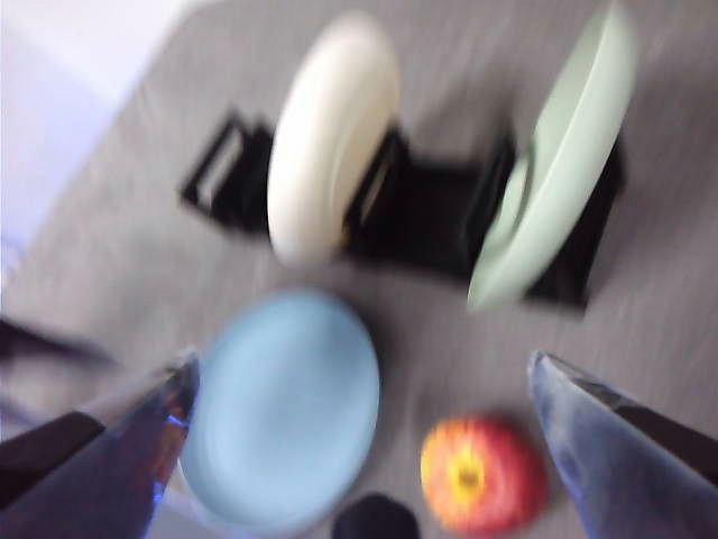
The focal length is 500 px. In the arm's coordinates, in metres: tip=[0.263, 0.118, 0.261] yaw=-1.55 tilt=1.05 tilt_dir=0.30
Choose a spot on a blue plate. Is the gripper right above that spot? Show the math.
Blue plate: pixel (277, 444)
Going straight down, the gripper lands at: (511, 498)
Error right in the image: about -0.195 m
Error up in the image: about 0.066 m
Image right, in the arm's axes = (cos(yaw), sin(yaw)) = (cos(-1.55), sin(-1.55)) = (0.021, -1.000)
Image up, in the arm's axes = (-sin(yaw), cos(yaw)) = (1.000, 0.021)
Move = error right * image right + error up * image up = -0.195 * (0.021, -1.000) + 0.066 * (1.000, 0.021) = (0.062, 0.196) m
New position = tip + move = (0.263, 0.118) + (0.062, 0.196) = (0.325, 0.314) m
Length of the move = sqrt(0.062^2 + 0.196^2) = 0.206 m
Lined up (within 0.02 m)? 0.206 >= 0.02, so no
